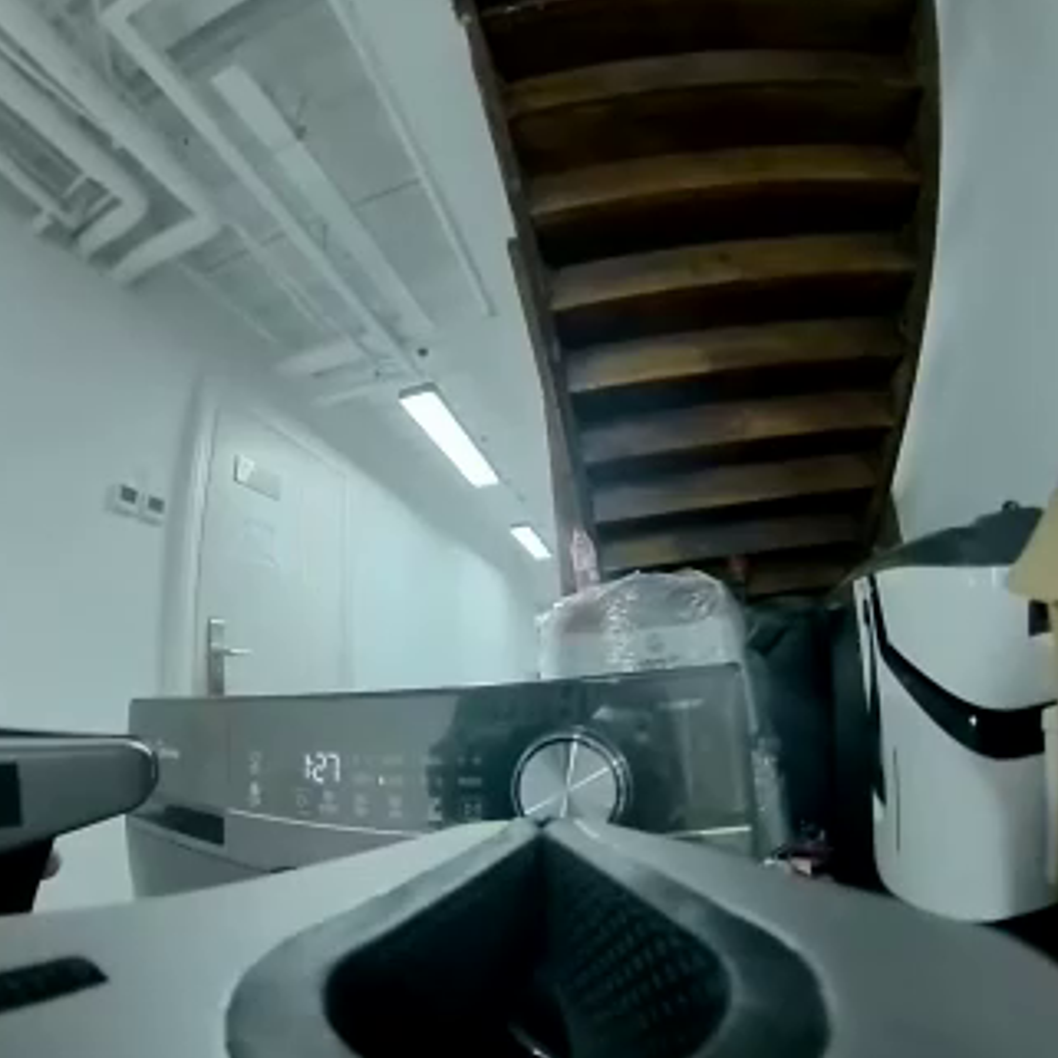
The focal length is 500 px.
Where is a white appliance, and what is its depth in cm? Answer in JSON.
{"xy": [954, 654], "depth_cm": 86.9}
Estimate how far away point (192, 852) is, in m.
0.35
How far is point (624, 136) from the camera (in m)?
1.08
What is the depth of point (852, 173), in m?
1.01
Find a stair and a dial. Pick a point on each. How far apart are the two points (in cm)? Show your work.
Stair: pixel (690, 314), depth ~ 144.5 cm
Dial: pixel (575, 779), depth ~ 26.1 cm
Gap across the image ~ 108.3 cm
Depth gap = 144.5 - 26.1 = 118.4 cm
Straight-line distance = sqrt(gap across the image**2 + depth gap**2) = sqrt(108.3**2 + 118.4**2) = 160.5 cm
